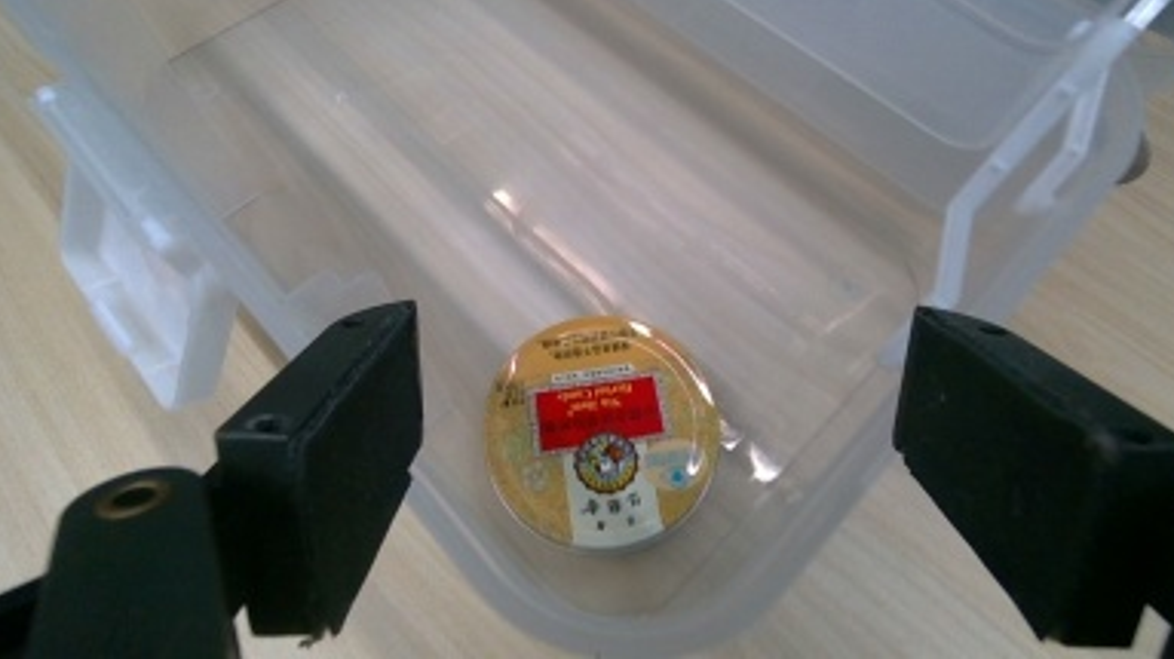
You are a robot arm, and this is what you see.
gripper aperture needed for the round gold candy tin?
[A] 3 cm [B] 7 cm [C] 2 cm [D] 14 cm
Answer: B
